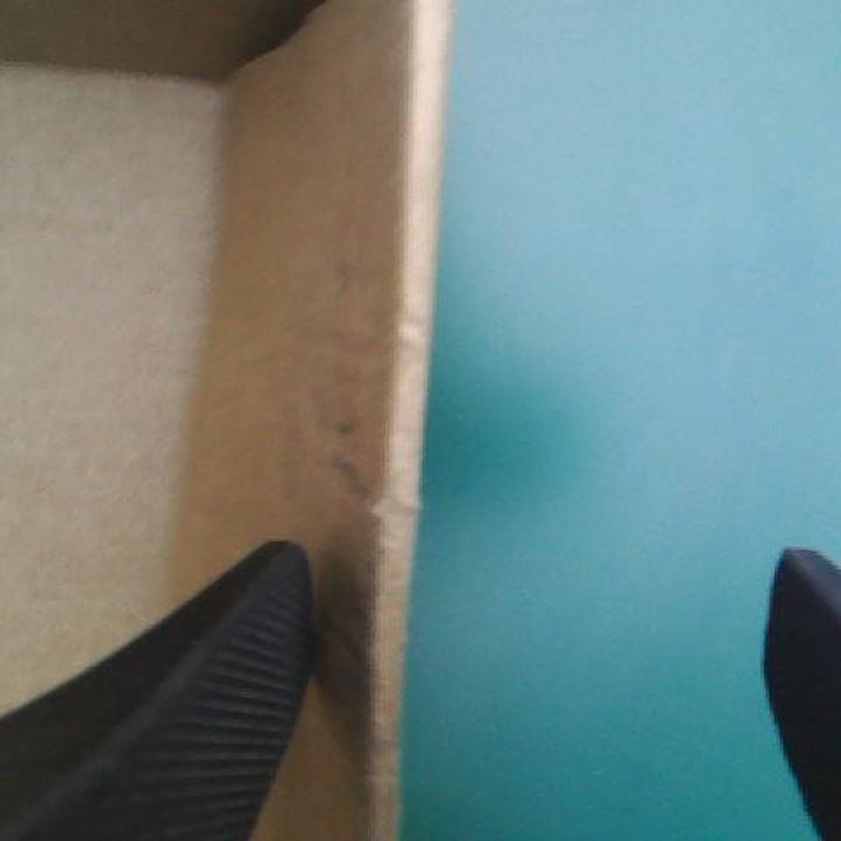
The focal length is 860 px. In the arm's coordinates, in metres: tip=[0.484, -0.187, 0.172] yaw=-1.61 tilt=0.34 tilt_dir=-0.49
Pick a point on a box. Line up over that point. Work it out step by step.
Box: pixel (207, 174)
Going straight down, the gripper lands at: (475, 481)
Offset right in the picture ≈ -0.063 m
Offset up in the picture ≈ 0.073 m
Picture right, in the arm's axes = (cos(yaw), sin(yaw)) = (cos(-1.61), sin(-1.61)) = (-0.039, -0.999)
Picture up, in the arm's axes = (-sin(yaw), cos(yaw)) = (0.999, -0.039)
Move = offset right × picture right + offset up × picture up = -0.063 × (-0.039, -0.999) + 0.073 × (0.999, -0.039) = (0.075, 0.060) m
Target = tip + move = (0.484, -0.187) + (0.075, 0.060) = (0.559, -0.127) m
Distance to move = √(0.075² + 0.060²) = 0.096 m
Lined up before the move (within 0.02 m)? 0.096 ≥ 0.02, so no
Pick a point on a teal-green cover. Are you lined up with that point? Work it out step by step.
Teal-green cover: pixel (682, 188)
Going straight down, the gripper lands at: (475, 481)
Offset right in the picture ≈ 0.052 m
Offset up in the picture ≈ 0.076 m
Picture right, in the arm's axes = (cos(yaw), sin(yaw)) = (cos(-1.61), sin(-1.61)) = (-0.039, -0.999)
Picture up, in the arm's axes = (-sin(yaw), cos(yaw)) = (0.999, -0.039)
Move = offset right × picture right + offset up × picture up = 0.052 × (-0.039, -0.999) + 0.076 × (0.999, -0.039) = (0.074, -0.055) m
Target = tip + move = (0.484, -0.187) + (0.074, -0.055) = (0.558, -0.242) m
Distance to move = √(0.074² + (-0.055)²) = 0.092 m
Lined up (within 0.02 m)? 0.092 ≥ 0.02, so no
